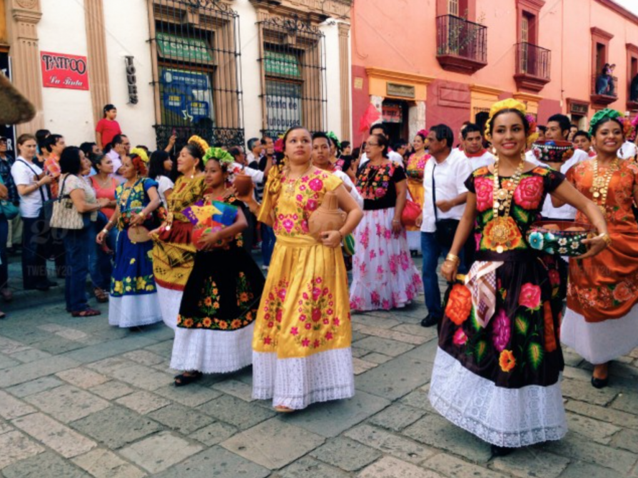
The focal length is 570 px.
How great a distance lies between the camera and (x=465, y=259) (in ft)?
16.3

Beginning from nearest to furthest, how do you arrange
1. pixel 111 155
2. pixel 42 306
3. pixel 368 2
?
pixel 42 306, pixel 111 155, pixel 368 2

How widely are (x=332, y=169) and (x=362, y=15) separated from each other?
353 inches

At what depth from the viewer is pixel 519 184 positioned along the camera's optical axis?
9.69ft

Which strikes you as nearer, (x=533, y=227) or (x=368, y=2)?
(x=533, y=227)

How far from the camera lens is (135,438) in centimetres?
322

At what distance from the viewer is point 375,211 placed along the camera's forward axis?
237 inches

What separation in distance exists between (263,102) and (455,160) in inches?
277

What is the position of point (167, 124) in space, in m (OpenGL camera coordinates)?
(-2.67, 2.02, -10.05)

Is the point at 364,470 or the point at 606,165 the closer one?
the point at 364,470

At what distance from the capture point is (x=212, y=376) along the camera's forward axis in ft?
13.6

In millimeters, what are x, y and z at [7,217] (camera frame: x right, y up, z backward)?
(-3474, 237, -6340)

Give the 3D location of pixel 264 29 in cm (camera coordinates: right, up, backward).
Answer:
(-108, 421, -1140)

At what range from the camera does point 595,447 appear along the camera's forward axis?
2990 mm

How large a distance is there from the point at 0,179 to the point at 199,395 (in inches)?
152

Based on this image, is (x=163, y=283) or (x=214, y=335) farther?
(x=163, y=283)

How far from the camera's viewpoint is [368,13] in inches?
532

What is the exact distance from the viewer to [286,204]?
353 cm

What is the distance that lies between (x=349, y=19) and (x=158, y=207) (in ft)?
30.5

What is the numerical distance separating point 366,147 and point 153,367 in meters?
3.12

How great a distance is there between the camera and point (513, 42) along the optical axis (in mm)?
18960

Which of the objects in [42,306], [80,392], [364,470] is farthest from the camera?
[42,306]

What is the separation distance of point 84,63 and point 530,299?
8027 millimetres
